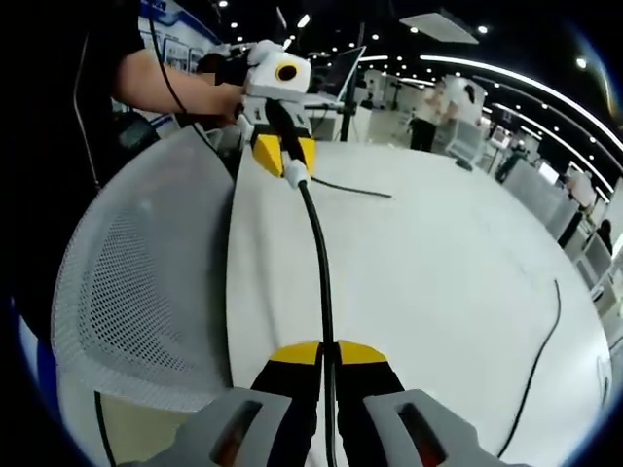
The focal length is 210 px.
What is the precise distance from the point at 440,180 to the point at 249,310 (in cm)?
67.0

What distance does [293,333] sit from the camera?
0.667 ft

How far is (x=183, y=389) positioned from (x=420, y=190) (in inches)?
23.60

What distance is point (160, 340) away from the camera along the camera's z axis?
0.404 feet

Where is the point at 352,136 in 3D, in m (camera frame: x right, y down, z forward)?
(0.361, -1.133, 2.000)

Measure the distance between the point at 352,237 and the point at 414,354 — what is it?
197 mm

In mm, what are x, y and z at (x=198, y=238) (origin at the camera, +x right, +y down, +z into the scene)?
(-175, -4, 261)

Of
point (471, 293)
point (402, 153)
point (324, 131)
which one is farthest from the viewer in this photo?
point (324, 131)

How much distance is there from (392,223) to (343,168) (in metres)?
0.24

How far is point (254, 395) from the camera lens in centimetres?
5.2

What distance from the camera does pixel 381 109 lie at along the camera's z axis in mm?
4876

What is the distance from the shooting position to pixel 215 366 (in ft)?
0.54

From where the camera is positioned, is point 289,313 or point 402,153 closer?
point 289,313

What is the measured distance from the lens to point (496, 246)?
35.9 centimetres

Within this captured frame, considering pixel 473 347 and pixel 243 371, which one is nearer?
pixel 243 371

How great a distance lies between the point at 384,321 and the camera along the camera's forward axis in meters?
0.22

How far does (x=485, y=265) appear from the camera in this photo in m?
0.31
